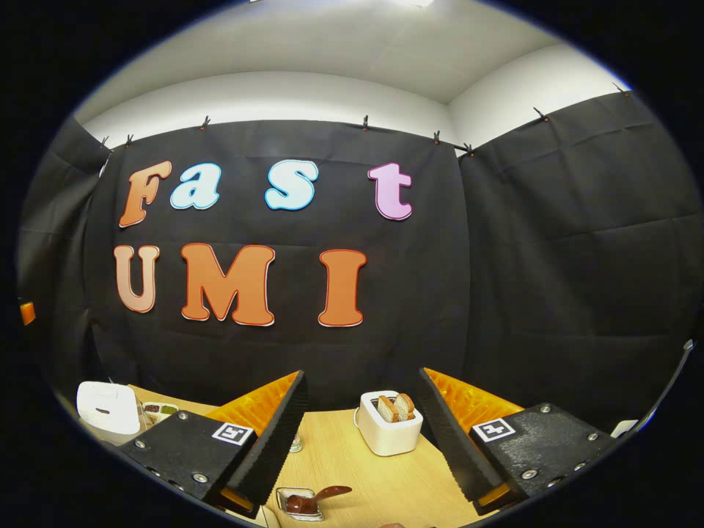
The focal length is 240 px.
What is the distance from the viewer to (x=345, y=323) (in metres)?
0.809

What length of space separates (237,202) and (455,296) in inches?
37.52

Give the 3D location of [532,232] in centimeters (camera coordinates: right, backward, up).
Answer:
(63.3, -64.6, 12.9)

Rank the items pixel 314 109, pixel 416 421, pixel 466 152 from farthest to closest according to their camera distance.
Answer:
pixel 314 109 > pixel 466 152 > pixel 416 421

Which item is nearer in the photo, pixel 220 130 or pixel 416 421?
pixel 416 421

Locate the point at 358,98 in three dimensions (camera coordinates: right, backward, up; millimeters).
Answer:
(39, -1390, 1453)

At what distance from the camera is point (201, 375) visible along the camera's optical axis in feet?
2.233

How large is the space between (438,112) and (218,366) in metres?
2.585

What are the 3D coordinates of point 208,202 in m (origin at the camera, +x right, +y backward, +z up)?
(-0.546, -0.746, 0.268)

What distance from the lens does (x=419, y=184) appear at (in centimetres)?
93.1

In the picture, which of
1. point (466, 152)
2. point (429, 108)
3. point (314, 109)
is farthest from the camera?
point (429, 108)

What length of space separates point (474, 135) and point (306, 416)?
7.298ft

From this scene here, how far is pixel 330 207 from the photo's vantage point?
2.746 ft

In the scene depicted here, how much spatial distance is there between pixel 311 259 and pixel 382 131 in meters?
0.748

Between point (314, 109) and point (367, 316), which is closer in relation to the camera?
point (367, 316)

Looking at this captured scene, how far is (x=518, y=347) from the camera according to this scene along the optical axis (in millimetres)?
626

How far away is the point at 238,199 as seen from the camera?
2.535ft

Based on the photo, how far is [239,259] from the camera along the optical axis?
75.3cm

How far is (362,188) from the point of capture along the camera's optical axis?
0.871m

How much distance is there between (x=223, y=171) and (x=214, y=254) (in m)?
0.372

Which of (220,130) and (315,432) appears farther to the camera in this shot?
(220,130)

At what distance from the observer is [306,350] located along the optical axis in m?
0.774

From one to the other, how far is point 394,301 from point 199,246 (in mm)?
763
